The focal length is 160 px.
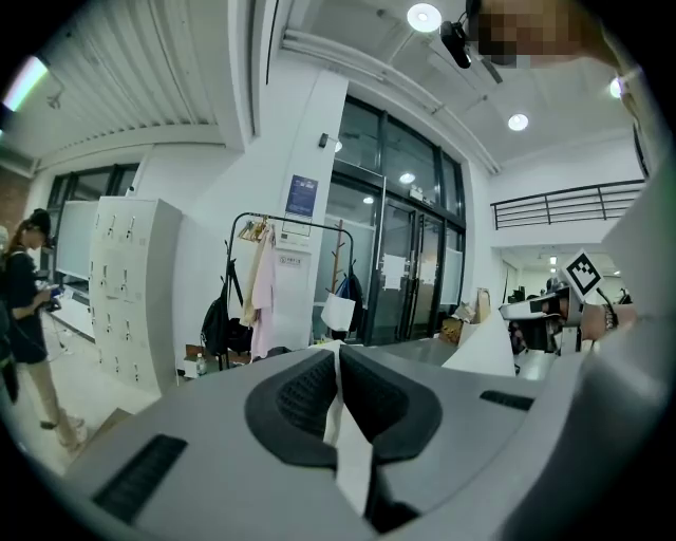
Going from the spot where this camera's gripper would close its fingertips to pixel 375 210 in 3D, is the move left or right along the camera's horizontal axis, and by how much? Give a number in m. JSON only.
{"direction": "right", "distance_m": 0.622}

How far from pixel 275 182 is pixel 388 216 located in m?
1.784

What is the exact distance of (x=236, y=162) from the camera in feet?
4.575

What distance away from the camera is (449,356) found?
2077 mm

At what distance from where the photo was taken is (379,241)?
7.632 feet

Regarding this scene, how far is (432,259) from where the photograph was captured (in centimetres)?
288.4

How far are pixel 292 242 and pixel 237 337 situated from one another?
1042mm

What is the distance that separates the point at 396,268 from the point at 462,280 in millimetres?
2185

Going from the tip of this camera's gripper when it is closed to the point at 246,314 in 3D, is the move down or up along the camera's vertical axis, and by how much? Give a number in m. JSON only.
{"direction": "down", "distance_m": 0.252}

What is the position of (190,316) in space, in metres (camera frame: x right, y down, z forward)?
(-1.534, 0.509, 1.296)

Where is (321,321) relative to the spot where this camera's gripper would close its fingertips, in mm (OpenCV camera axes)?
(-216, 698, 2057)

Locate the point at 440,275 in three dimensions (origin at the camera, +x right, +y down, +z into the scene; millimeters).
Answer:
(2139, 144, 2931)

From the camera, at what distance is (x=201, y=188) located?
4.219 ft

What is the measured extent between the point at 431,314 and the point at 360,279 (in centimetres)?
187.9

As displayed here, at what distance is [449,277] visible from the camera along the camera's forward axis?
3.177 meters

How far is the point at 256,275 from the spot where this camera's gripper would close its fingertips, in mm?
1010

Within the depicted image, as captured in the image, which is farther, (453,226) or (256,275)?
(453,226)

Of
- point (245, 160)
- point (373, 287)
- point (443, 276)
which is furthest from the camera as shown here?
point (443, 276)

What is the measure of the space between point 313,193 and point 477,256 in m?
3.949

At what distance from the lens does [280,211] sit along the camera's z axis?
5.215ft

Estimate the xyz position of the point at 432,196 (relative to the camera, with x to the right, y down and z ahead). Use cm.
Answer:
(210.1, -158.5, 301.7)

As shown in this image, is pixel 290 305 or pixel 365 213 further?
pixel 365 213

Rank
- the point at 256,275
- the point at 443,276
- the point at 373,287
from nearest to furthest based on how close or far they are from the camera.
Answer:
the point at 256,275 → the point at 373,287 → the point at 443,276

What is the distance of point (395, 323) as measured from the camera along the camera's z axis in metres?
2.621

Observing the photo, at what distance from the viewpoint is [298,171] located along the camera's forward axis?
1.631 meters

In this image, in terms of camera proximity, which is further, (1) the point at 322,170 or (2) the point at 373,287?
(2) the point at 373,287

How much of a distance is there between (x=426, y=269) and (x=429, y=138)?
3.176m
